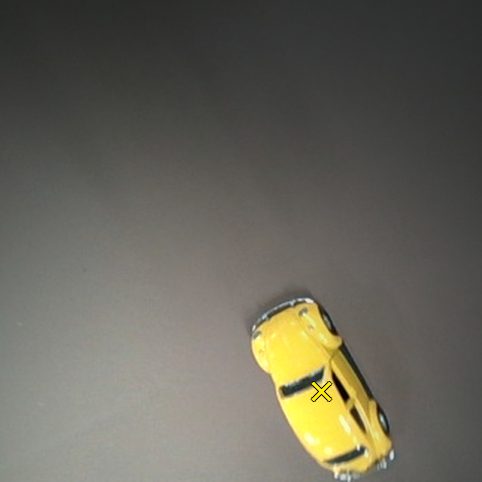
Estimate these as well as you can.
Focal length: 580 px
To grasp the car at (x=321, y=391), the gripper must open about 5 centimetres.
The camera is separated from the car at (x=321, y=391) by 31 centimetres.
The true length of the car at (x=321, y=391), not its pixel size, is 11 centimetres.
